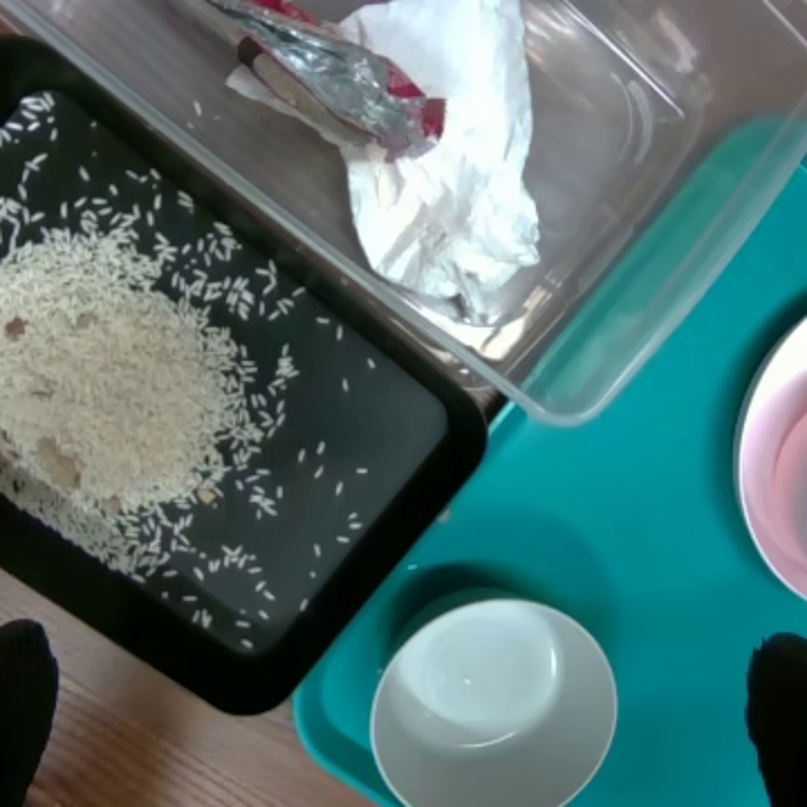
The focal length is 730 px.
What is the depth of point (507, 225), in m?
0.334
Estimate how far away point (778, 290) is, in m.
0.386
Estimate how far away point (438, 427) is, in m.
0.369
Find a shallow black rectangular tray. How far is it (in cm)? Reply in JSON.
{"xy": [12, 68], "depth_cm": 31.5}
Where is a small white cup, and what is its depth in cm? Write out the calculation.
Pixel: (496, 698)
Opposite edges: (375, 702), (617, 702)
Size in the image = 617 - 375 = 242 px
True size ≈ 11.9 cm
Distance from the camera = focal length · true size / size in the image = 730 · 11.9 / 242 = 35.9 cm
